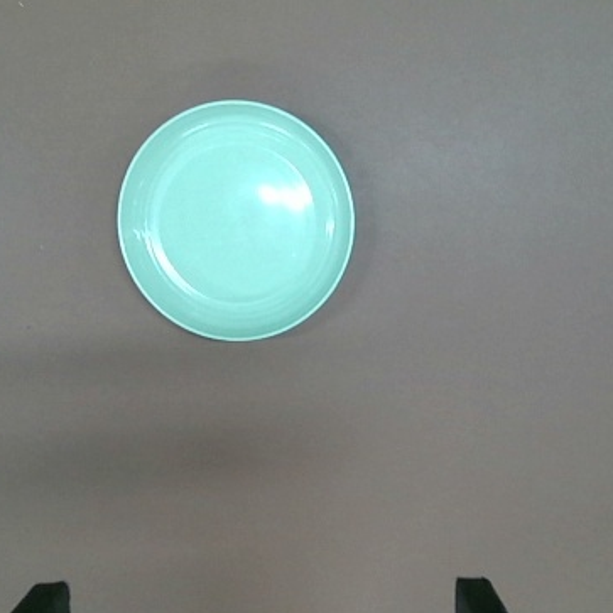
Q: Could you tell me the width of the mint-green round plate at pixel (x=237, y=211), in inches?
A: Around 7.8 in across.
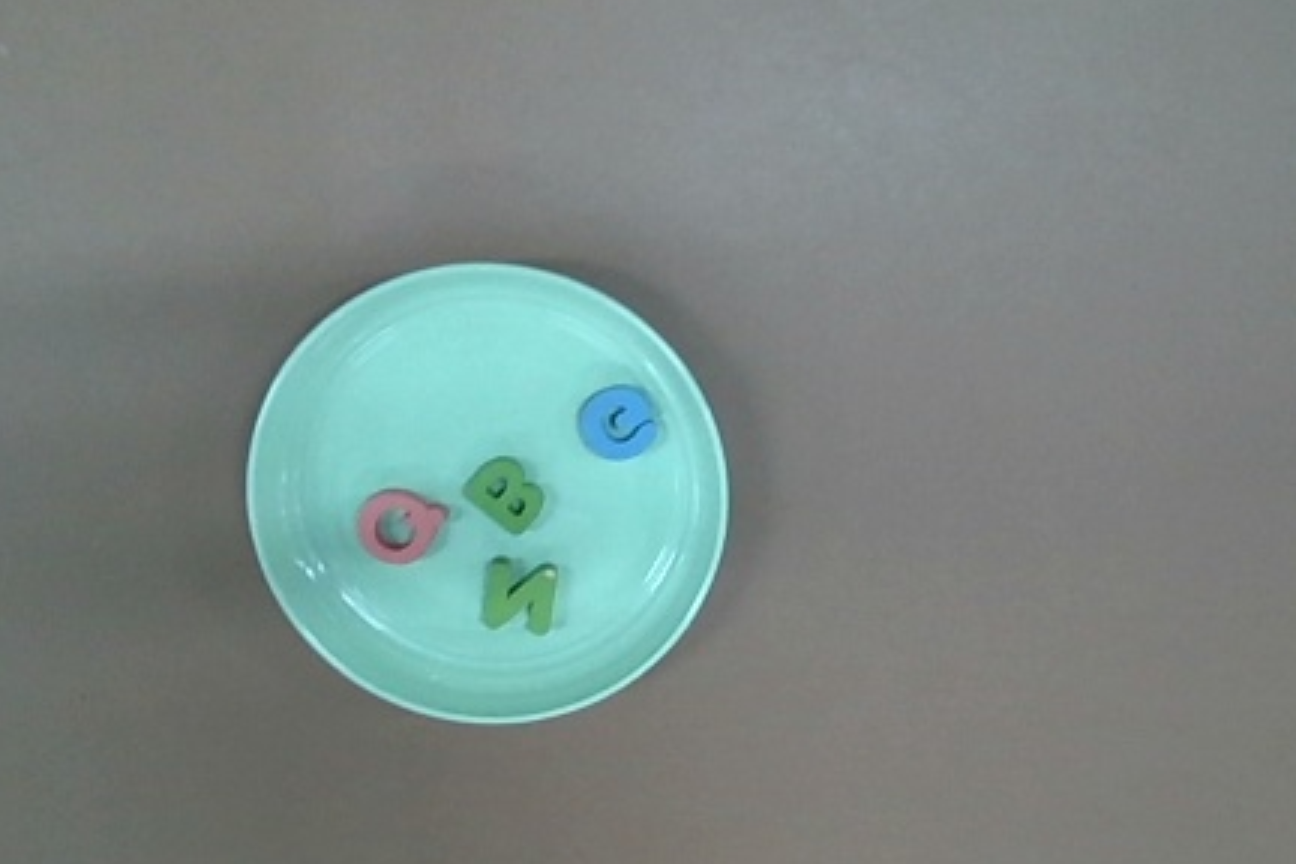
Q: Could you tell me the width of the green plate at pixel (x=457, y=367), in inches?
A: Around 7.8 in across.
